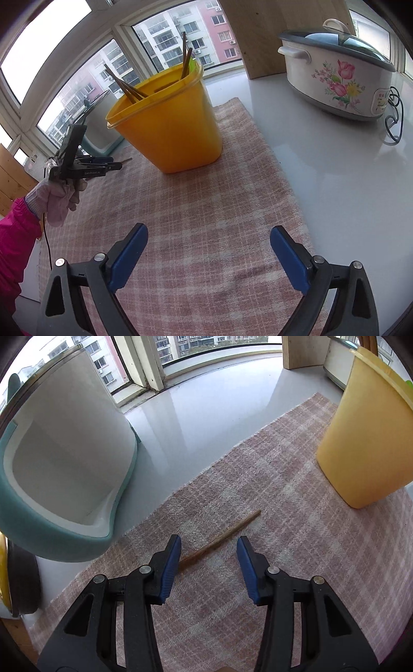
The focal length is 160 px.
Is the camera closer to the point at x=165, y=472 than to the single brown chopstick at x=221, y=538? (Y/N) N
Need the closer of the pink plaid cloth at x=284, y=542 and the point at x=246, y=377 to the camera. pink plaid cloth at x=284, y=542
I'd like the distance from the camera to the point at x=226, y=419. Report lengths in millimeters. 184
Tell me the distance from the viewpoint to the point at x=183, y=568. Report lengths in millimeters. 121
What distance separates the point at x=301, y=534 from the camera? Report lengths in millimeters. 121
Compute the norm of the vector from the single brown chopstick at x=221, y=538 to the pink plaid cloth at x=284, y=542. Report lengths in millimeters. 54
